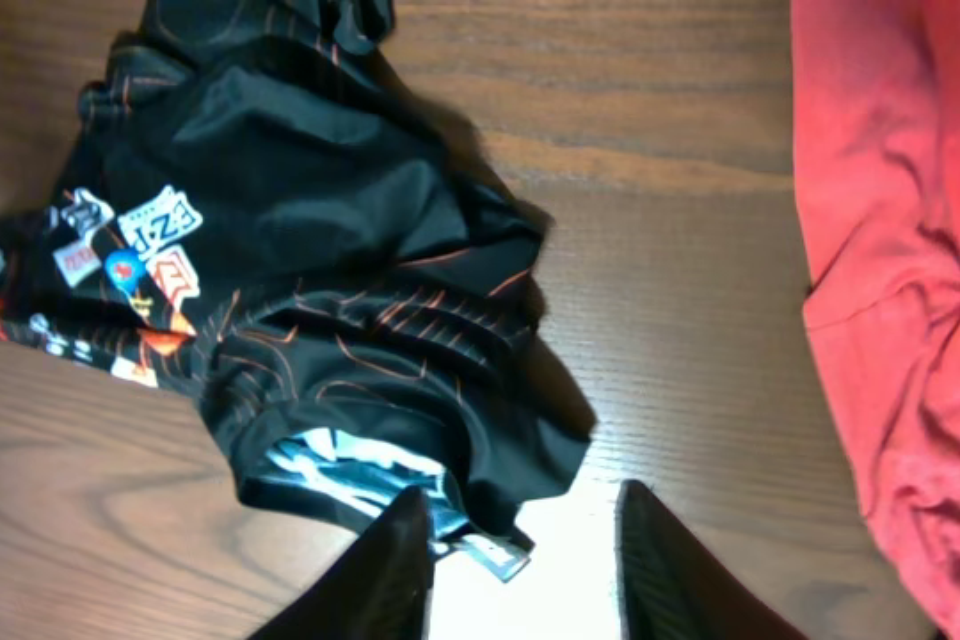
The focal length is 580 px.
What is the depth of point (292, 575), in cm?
34.8
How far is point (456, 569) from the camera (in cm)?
32.5
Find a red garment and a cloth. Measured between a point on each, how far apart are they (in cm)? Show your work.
Red garment: pixel (946, 82), depth ≈ 23.0 cm
Cloth: pixel (264, 264), depth ≈ 25.5 cm
Offset across the image ≈ 29.4 cm
Depth offset = 25.5 - 23.0 = 2.5 cm
Total distance = √(offset across the image² + depth offset²) = √(29.4² + 2.5²) = 29.5 cm
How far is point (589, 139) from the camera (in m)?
0.273
